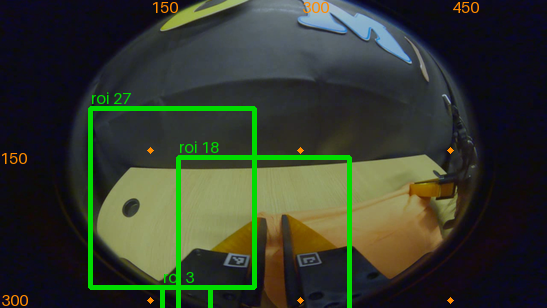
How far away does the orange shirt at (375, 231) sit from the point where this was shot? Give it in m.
Roughly 0.122 metres.

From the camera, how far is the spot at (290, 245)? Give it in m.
Roughly 0.080 metres.

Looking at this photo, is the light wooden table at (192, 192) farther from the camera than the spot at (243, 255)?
Yes.

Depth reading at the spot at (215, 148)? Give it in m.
Roughly 0.269 metres.

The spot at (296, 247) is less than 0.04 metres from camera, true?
No.

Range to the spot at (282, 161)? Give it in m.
Roughly 0.294 metres.

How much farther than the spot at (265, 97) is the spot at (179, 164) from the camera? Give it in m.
Roughly 0.052 metres.

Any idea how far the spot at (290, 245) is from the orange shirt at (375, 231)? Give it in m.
Roughly 0.145 metres.

